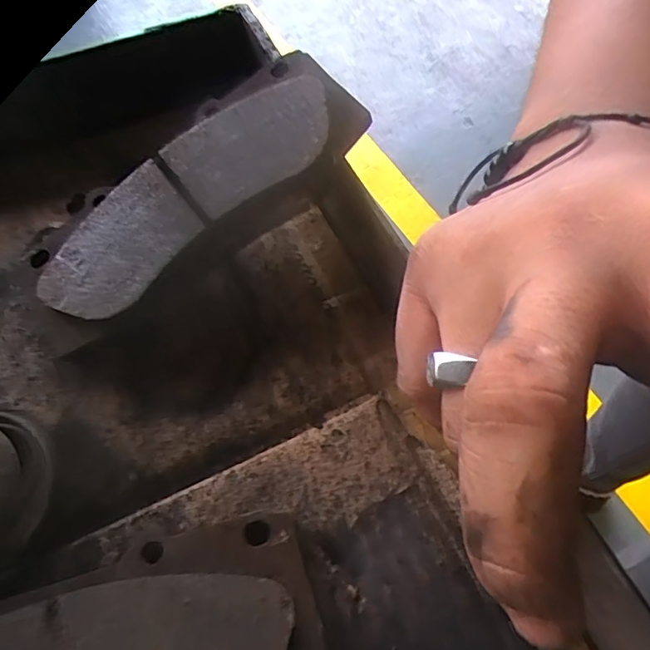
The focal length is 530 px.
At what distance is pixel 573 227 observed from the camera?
0.114 metres

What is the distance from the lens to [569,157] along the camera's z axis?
0.160 m

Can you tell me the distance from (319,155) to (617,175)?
9.6 cm

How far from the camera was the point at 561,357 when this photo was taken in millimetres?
91

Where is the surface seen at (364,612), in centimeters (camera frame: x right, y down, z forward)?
(1.2, 8.8, 16.1)

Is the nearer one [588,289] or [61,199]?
[588,289]

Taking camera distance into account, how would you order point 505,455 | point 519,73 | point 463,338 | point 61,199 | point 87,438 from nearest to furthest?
point 505,455, point 463,338, point 87,438, point 61,199, point 519,73

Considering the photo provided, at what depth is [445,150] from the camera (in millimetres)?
1424

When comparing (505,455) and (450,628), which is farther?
(450,628)

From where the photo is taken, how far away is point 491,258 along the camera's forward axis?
0.416ft

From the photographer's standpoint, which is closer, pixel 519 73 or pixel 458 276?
pixel 458 276

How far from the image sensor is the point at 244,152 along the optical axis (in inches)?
7.52

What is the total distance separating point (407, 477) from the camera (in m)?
0.178

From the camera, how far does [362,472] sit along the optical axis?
0.179 metres

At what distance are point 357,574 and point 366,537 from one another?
0.011 m

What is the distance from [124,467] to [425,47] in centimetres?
166.3

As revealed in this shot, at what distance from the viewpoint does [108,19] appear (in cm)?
197.9

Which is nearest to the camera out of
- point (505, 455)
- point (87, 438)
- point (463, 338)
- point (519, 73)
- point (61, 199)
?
point (505, 455)

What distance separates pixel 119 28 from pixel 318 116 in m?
2.311

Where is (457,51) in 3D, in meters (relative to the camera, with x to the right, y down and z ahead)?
(0.390, -0.804, 1.556)

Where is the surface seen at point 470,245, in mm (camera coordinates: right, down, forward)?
(37, -20, 133)

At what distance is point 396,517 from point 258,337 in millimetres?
81
